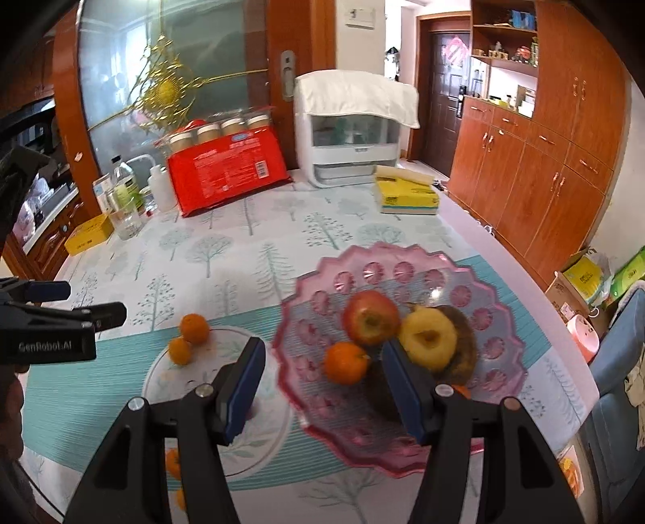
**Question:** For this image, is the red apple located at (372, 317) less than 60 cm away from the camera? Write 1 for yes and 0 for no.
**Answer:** 1

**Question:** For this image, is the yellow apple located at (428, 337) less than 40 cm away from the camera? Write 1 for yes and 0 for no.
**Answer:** 1

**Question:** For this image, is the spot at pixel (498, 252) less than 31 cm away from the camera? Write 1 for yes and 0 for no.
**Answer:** 0

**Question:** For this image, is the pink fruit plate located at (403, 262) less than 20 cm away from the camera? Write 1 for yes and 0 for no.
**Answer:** 0

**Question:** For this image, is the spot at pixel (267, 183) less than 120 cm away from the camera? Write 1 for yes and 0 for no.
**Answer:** 1

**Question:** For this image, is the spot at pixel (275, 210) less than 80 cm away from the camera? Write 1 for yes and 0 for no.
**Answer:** 1

